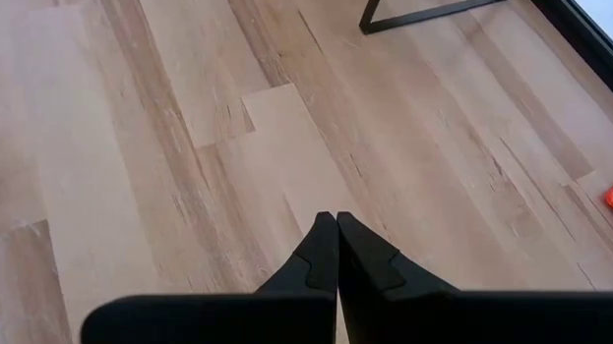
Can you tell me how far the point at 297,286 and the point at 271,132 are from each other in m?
0.183

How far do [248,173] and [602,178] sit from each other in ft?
0.995

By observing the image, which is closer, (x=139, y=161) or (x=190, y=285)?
(x=190, y=285)

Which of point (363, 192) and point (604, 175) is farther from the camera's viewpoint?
point (604, 175)

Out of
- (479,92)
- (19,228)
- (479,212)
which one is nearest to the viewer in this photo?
(19,228)

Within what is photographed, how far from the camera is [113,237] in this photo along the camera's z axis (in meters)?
0.187

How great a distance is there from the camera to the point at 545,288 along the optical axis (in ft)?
0.739

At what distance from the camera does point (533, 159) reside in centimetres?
27.1

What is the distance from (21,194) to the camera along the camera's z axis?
18.7cm

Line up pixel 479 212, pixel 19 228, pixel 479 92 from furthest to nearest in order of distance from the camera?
pixel 479 92 > pixel 479 212 > pixel 19 228

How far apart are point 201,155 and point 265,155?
0.043 metres

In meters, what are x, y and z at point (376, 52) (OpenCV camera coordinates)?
(0.062, -0.107, 0.285)

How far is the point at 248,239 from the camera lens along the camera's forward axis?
20.1cm

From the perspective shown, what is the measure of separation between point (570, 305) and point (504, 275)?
226 mm

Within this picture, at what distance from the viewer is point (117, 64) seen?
23.3 centimetres

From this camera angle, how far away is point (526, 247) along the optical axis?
9.28 inches

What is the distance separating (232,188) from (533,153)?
0.253m

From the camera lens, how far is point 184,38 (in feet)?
0.829

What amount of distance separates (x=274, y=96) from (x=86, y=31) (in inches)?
5.84

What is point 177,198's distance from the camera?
0.203 m

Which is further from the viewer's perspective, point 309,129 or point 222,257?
point 309,129

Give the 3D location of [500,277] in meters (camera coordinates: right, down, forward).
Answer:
(0.136, 0.074, 0.222)

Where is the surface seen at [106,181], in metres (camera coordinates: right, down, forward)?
(-0.125, 0.006, 0.199)
